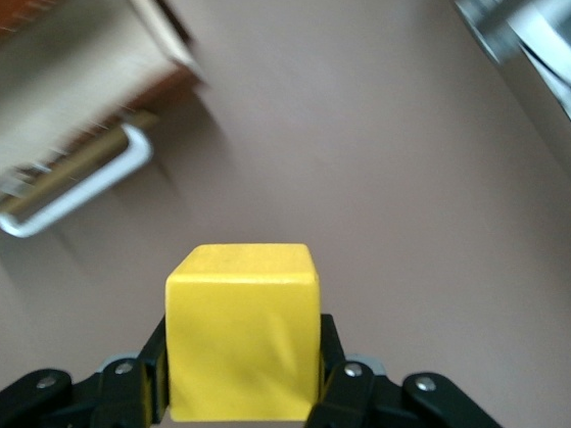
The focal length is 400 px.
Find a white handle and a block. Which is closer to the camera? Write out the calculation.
White handle: at (135, 156), depth: about 40.0 cm
Block: at (241, 301), depth: about 13.0 cm
Comparison: 13.0 < 40.0
Closer to the camera: block
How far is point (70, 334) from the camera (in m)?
0.543
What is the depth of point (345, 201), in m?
0.523
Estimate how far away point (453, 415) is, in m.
0.094
